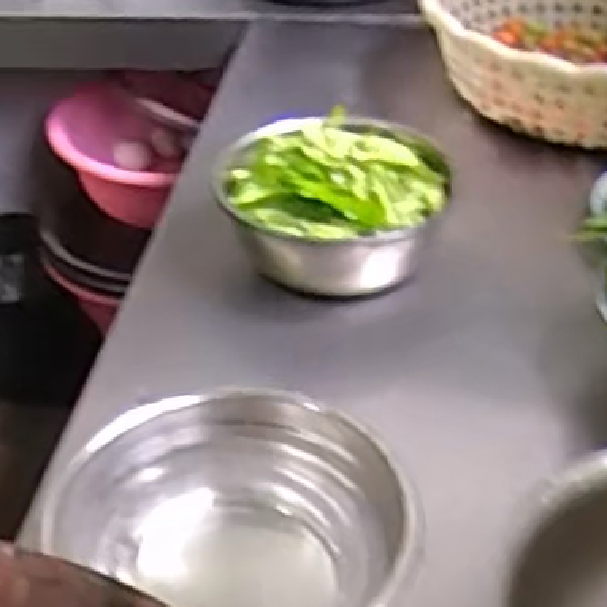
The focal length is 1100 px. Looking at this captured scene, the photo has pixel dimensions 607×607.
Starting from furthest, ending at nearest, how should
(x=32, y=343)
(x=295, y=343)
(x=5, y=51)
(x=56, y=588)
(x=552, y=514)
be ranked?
(x=32, y=343)
(x=5, y=51)
(x=295, y=343)
(x=552, y=514)
(x=56, y=588)

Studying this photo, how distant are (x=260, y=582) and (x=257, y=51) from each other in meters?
0.793

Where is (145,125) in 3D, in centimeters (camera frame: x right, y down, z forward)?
(-22.4, -25.1, 153.6)

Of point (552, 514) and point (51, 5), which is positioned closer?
point (552, 514)

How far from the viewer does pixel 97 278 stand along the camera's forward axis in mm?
1499

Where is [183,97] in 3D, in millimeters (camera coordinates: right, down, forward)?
(-154, -264, 1393)

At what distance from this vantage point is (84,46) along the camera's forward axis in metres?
1.329

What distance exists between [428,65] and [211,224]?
38.6cm

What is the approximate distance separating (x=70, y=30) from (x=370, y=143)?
58.8 centimetres

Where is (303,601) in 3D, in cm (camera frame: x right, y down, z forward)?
(0.0, 16.6, 62.2)

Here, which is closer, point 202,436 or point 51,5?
point 202,436

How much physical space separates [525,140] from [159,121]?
0.594 meters

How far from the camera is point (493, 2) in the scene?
119.2 centimetres

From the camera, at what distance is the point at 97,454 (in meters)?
0.613

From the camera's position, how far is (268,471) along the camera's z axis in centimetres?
63.0

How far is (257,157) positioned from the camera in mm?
902

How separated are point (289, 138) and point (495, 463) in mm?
316

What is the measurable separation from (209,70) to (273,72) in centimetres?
10.7

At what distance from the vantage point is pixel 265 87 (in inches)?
49.81

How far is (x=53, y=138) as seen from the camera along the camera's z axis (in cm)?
138.3

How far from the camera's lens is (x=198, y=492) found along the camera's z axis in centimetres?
63.6

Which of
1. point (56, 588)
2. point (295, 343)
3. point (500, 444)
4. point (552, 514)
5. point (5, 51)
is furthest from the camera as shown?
point (5, 51)

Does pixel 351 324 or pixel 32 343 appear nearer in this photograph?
pixel 351 324
